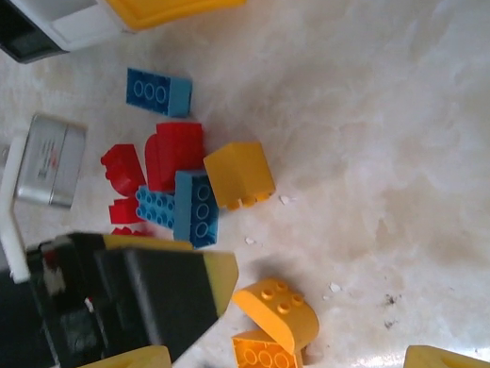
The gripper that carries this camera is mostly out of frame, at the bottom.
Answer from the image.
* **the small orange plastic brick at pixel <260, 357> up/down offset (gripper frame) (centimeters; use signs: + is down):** 14.5
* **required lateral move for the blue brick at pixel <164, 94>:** left
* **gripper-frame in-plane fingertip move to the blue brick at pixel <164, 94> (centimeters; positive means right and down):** -10.1, -3.5
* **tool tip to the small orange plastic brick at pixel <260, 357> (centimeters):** 20.6
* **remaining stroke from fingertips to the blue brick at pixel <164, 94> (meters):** 0.258
